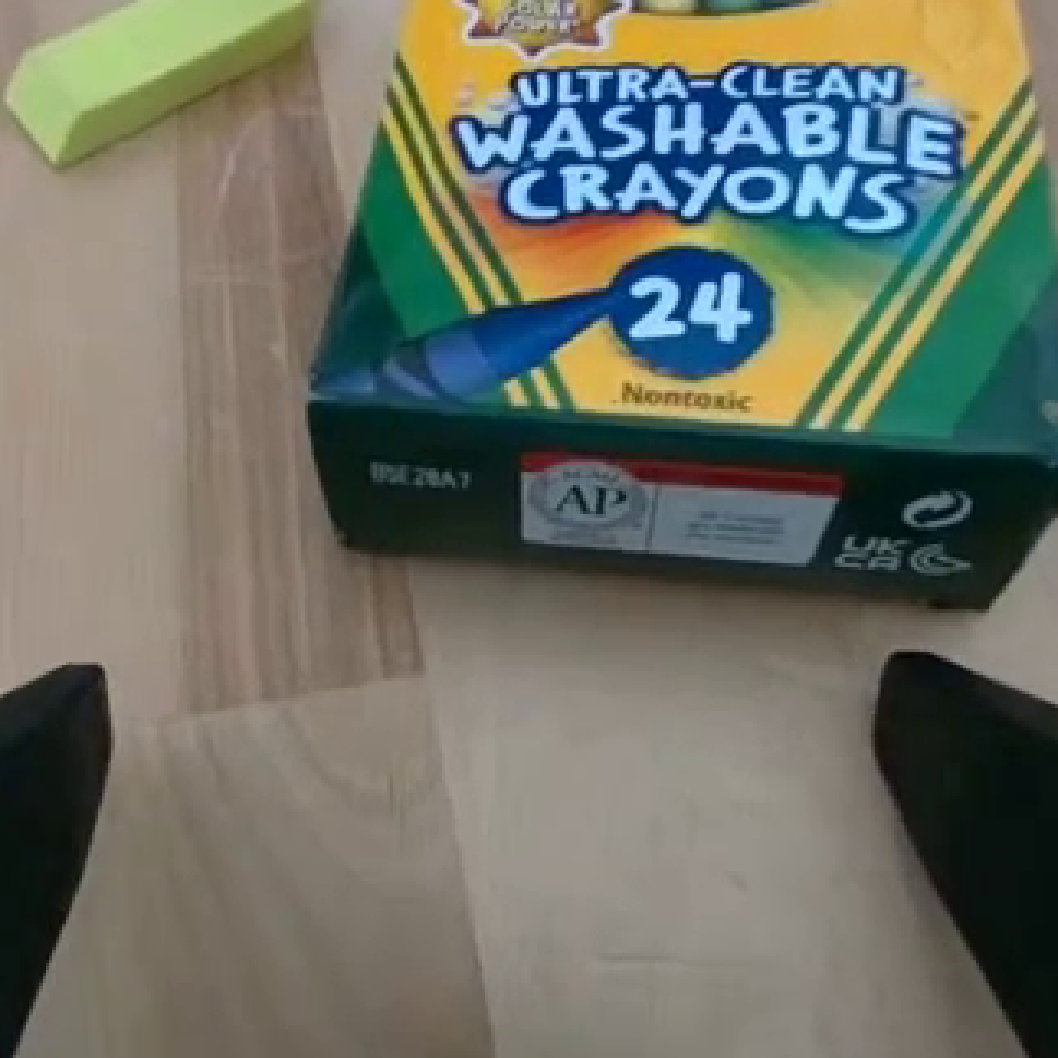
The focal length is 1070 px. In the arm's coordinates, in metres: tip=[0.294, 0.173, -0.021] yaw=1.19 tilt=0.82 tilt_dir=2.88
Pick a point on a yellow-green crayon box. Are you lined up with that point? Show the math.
Yellow-green crayon box: at (696, 358)
Spot straight below the gripper: (498, 723)
Gap right in the picture ~ 0.020 m
Gap up in the picture ~ 0.027 m
Picture right, in the arm's axes = (cos(yaw), sin(yaw)) = (cos(1.19), sin(1.19)) = (0.372, 0.928)
Picture up, in the arm's axes = (-sin(yaw), cos(yaw)) = (-0.928, 0.372)
Move = gap right * picture right + gap up * picture up = 0.020 * (0.372, 0.928) + 0.027 * (-0.928, 0.372) = (-0.018, 0.029) m
Target = tip + move = (0.294, 0.173) + (-0.018, 0.029) = (0.276, 0.202) m
Length of the move = sqrt((-0.018)**2 + 0.029**2) = 0.034 m
Lined up (within 0.02 m)? 0.034 >= 0.02, so no
